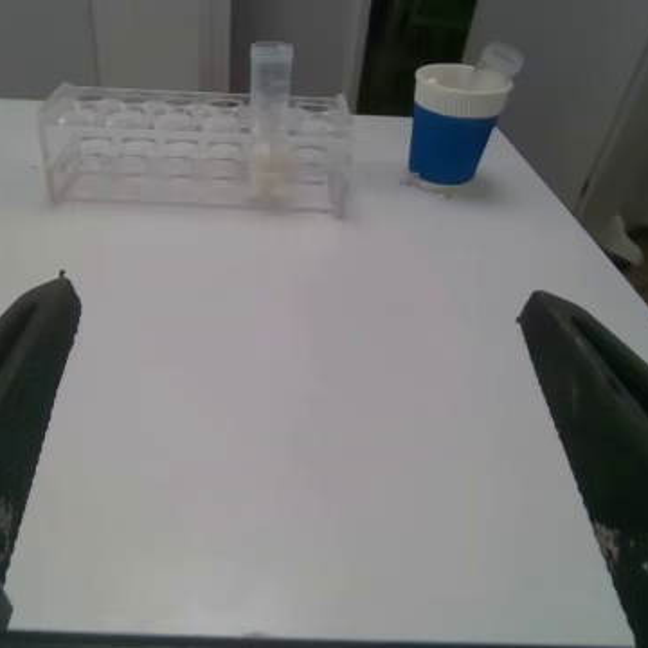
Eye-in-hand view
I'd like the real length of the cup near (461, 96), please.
approximately 103 millimetres
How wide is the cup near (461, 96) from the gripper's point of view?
approximately 62 millimetres
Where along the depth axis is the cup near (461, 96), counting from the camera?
approximately 456 millimetres
